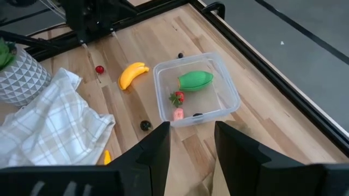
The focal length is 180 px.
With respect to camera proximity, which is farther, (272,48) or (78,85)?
(272,48)

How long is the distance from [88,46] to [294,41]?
1.816 metres

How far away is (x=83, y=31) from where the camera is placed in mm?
599

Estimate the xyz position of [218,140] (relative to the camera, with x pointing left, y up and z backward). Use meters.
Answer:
(-0.022, -0.023, -0.095)

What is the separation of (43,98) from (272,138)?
1.745ft

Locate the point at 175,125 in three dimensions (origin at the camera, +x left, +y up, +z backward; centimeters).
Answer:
(0.6, -6.5, -41.8)

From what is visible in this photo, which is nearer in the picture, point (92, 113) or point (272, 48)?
point (92, 113)

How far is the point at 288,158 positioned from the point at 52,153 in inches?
17.36

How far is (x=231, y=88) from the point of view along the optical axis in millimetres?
383

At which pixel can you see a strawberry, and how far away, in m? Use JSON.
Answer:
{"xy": [176, 98], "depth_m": 0.424}

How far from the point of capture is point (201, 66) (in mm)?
504

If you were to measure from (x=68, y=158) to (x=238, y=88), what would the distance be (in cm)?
43.3

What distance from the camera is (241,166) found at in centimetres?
7.0

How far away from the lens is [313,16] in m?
1.825

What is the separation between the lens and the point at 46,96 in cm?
41.3

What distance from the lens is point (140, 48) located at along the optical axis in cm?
56.9

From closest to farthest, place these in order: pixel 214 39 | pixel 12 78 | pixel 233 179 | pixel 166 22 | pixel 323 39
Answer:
pixel 233 179
pixel 12 78
pixel 214 39
pixel 166 22
pixel 323 39

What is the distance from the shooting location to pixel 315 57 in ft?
5.072
